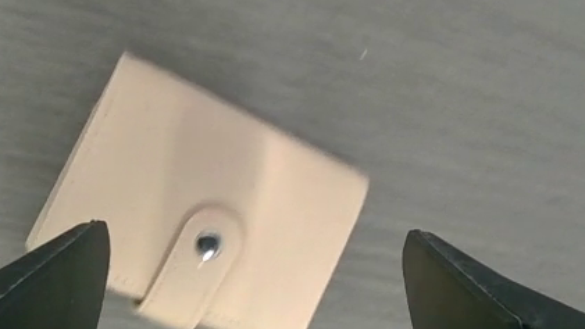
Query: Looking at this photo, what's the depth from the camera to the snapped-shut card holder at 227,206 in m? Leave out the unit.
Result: 0.214
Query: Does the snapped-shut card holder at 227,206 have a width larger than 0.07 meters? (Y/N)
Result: Y
